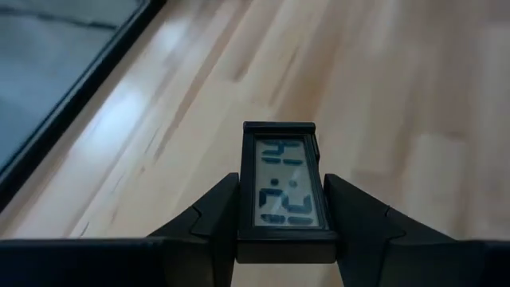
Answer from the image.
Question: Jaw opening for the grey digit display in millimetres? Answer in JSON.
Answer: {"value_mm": 21}

